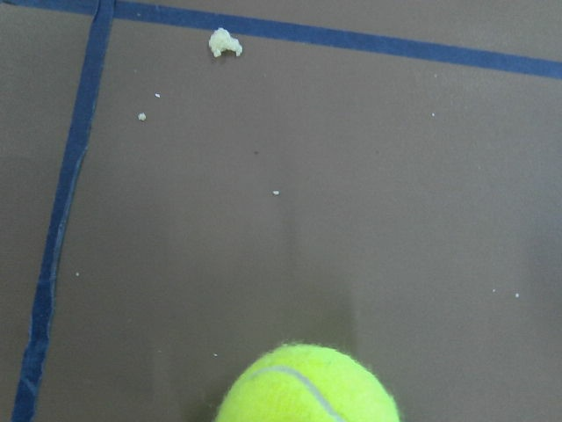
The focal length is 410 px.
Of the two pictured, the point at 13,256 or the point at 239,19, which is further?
the point at 239,19

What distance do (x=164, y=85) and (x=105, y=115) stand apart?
1.25 inches

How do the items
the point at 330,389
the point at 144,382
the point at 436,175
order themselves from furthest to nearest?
the point at 436,175, the point at 144,382, the point at 330,389

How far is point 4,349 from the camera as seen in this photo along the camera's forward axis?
0.181m

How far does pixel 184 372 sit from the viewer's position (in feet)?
0.602

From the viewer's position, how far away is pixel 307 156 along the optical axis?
20.1 cm

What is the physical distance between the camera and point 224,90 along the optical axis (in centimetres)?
20.3

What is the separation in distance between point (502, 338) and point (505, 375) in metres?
0.017

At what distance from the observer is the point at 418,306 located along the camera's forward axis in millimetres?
194

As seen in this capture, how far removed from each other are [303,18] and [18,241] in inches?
6.92

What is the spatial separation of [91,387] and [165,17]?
180 mm

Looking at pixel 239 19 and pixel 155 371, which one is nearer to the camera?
pixel 155 371

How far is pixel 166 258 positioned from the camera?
0.624 feet

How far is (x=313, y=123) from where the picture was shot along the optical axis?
0.203m

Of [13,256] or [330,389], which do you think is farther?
[13,256]

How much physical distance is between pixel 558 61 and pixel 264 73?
0.156 m

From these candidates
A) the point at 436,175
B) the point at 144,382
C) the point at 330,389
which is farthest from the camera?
the point at 436,175

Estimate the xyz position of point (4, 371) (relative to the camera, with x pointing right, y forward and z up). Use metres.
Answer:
(-0.122, 0.179, -0.070)

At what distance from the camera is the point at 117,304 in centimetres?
18.6

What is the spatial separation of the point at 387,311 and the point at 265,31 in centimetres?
15.2

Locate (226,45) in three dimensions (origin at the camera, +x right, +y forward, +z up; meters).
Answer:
(-0.027, 0.204, 0.084)

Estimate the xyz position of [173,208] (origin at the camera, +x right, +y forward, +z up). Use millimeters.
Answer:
(-51, 193, 2)

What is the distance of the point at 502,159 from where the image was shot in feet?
0.676
